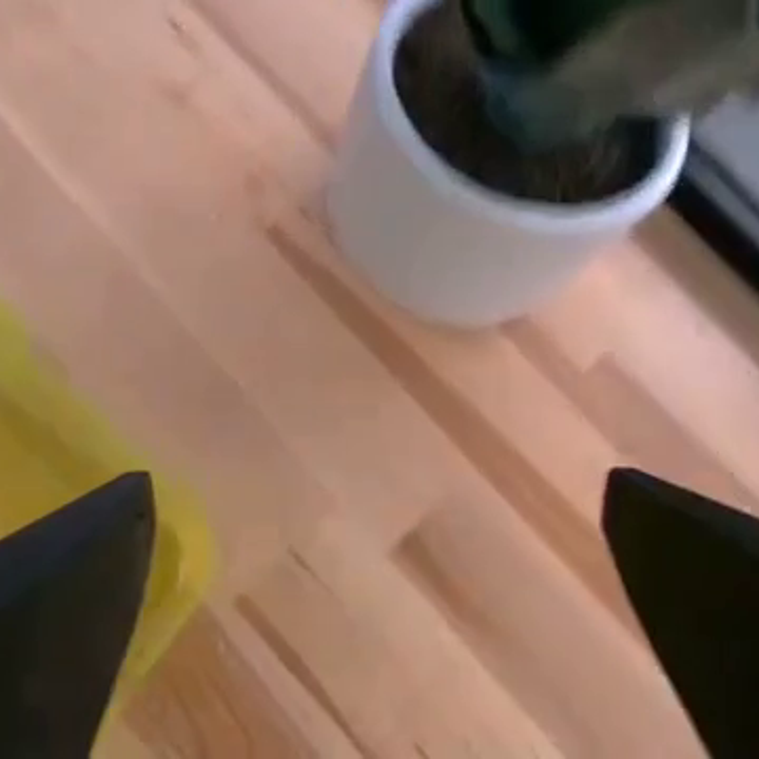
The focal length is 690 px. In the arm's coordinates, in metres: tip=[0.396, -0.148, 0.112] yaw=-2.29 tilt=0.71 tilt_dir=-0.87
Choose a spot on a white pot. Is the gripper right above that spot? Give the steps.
White pot: at (464, 251)
Going straight down, the gripper lands at: (308, 560)
Offset right in the image ≈ 0.041 m
Offset up in the image ≈ 0.085 m
Image right, in the arm's axes = (cos(yaw), sin(yaw)) = (cos(-2.29), sin(-2.29)) = (-0.659, -0.752)
Image up, in the arm's axes = (-sin(yaw), cos(yaw)) = (0.752, -0.659)
Move = offset right · image right + offset up · image up = 0.041 · (-0.659, -0.752) + 0.085 · (0.752, -0.659) = (0.037, -0.087) m
Target = tip + move = (0.396, -0.148) + (0.037, -0.087) = (0.433, -0.235) m
Length of the move = √(0.037² + (-0.087)²) = 0.095 m
Lined up (within 0.02 m)? 0.095 ≥ 0.02, so no
